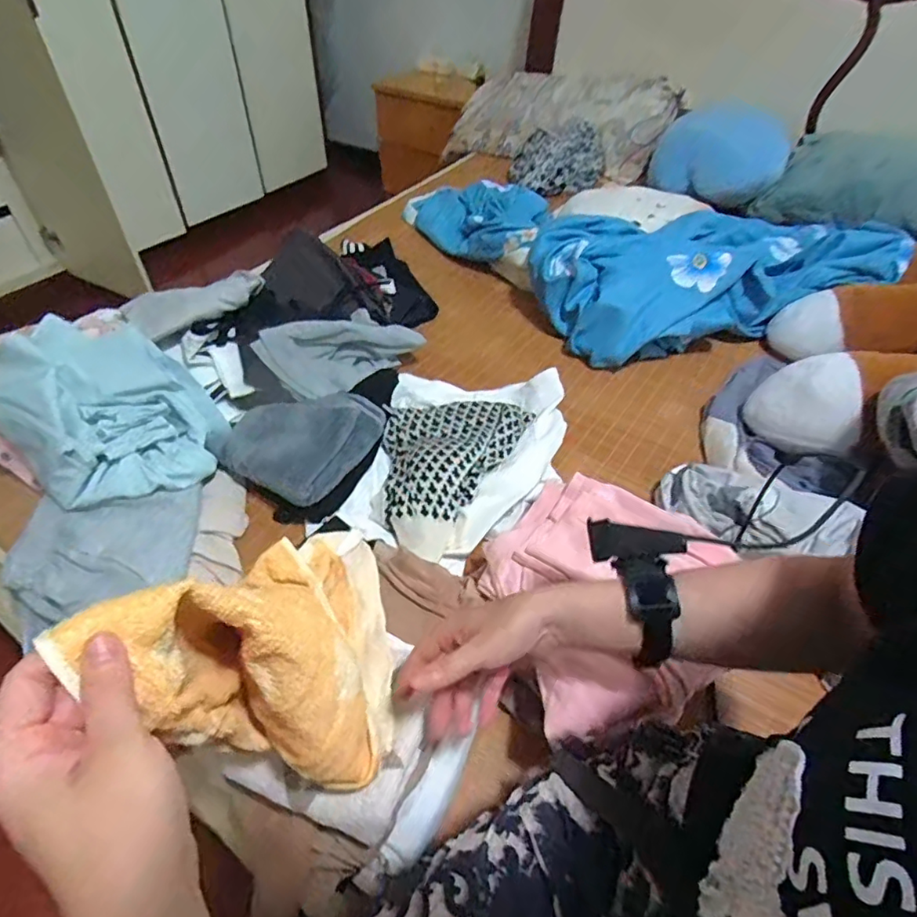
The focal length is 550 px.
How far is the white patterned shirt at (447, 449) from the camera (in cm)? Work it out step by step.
Edge pixels: (552, 367), (459, 571)
Real span ~ 31.5 cm
Span in the image = sqrt((552 - 459)**2 + (571 - 367)**2) = 224 px
Depth = focal length * real span / span in the image = 550 * 31.5 / 224 = 77.3 cm
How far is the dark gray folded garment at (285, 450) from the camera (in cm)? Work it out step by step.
Edge pixels: (206, 439), (380, 439)
Real span ~ 23.8 cm
Span in the image = 380 - 206 = 174 px
Depth = focal length * real span / span in the image = 550 * 23.8 / 174 = 75.2 cm
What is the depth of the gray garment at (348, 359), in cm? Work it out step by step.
Edge pixels: (257, 358), (424, 338)
Real span ~ 27.1 cm
Span in the image = sqrt((424 - 257)**2 + (358 - 338)**2) = 168 px
Depth = focal length * real span / span in the image = 550 * 27.1 / 168 = 88.7 cm
